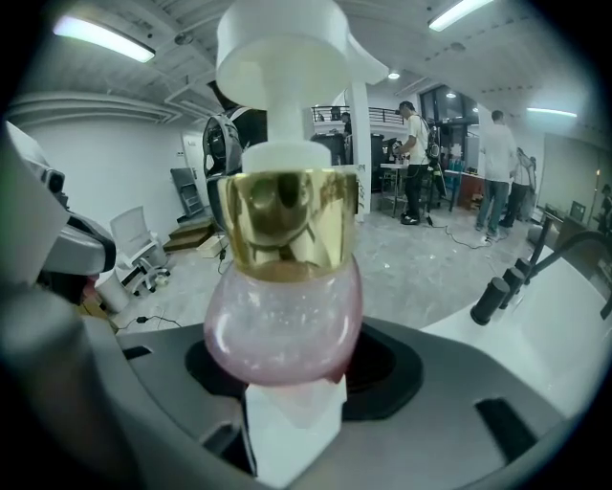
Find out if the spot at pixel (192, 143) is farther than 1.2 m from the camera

yes

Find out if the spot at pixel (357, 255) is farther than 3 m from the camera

no

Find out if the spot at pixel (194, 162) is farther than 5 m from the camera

no

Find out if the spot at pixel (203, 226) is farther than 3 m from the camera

no

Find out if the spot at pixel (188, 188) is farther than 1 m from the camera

yes

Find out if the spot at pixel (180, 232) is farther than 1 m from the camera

yes

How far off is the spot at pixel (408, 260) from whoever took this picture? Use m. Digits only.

1.14

